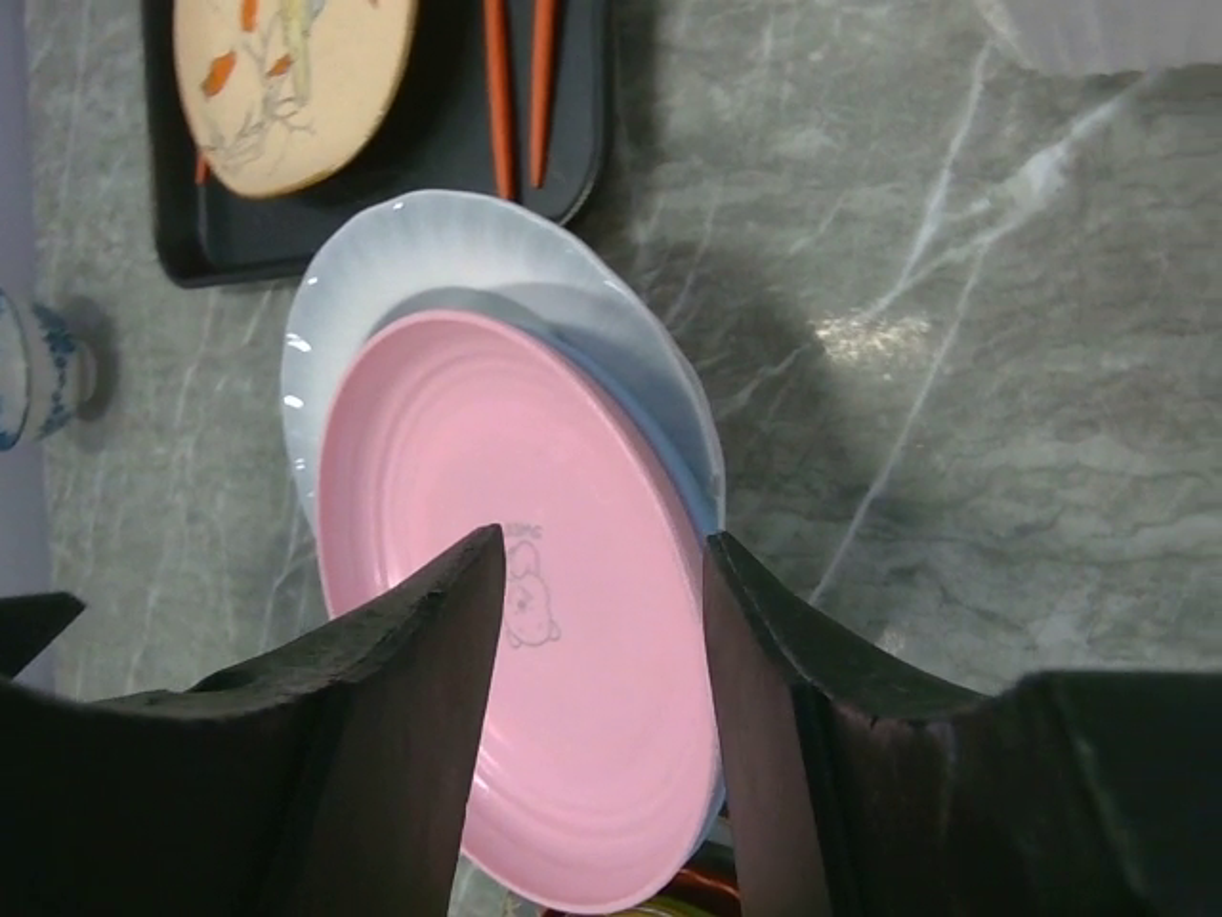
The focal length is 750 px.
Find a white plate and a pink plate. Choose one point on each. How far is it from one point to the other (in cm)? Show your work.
White plate: pixel (426, 249), depth ~ 25.4 cm
Pink plate: pixel (464, 425), depth ~ 26.2 cm
Difference in the image plane ~ 6.0 cm
Depth difference = 26.2 - 25.4 = 0.8 cm
Total distance = sqrt(difference in the image plane**2 + depth difference**2) = sqrt(6.0**2 + 0.8**2) = 6.1 cm
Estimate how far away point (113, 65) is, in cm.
52.3
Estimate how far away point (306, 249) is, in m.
0.416
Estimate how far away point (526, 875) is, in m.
0.253
